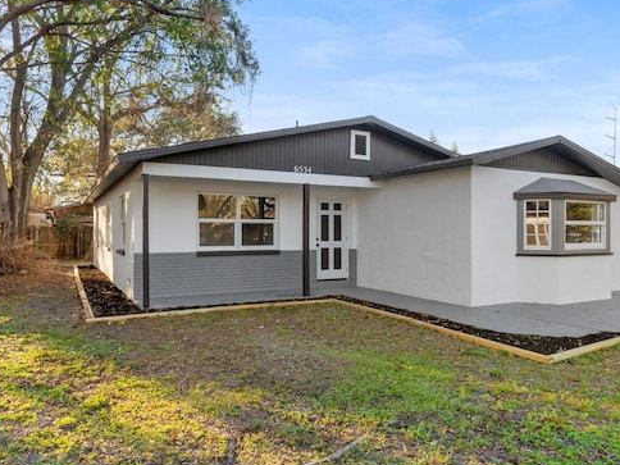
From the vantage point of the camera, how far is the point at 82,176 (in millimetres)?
27682

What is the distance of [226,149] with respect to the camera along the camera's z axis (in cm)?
932

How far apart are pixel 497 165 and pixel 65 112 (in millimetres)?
13735

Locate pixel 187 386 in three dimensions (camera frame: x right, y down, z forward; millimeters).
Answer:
(-1190, 1507, 4442)

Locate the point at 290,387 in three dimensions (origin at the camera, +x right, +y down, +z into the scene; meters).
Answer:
(-0.19, 1.51, 4.36)

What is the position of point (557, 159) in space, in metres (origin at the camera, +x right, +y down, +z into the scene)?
(5.46, -1.60, 9.51)

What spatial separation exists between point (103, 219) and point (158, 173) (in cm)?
886

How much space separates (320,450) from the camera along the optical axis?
3.09 meters

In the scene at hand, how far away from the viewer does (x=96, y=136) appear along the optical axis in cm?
2578

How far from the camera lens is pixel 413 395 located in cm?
405

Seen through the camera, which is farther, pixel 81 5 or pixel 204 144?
pixel 81 5

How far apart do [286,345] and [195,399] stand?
6.51ft

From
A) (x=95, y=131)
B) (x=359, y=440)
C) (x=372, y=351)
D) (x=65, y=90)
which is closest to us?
(x=359, y=440)

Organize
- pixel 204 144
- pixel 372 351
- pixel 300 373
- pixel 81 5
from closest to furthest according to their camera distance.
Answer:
pixel 300 373 < pixel 372 351 < pixel 204 144 < pixel 81 5

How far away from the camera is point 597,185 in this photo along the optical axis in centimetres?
1014

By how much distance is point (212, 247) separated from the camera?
33.6ft

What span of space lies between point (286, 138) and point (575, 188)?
20.3ft

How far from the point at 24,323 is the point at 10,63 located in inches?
480

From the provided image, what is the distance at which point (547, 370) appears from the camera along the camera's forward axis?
479 centimetres

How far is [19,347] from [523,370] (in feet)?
20.1

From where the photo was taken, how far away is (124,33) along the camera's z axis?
12089mm

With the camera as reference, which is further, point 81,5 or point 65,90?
point 65,90

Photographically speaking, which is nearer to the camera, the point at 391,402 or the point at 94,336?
the point at 391,402
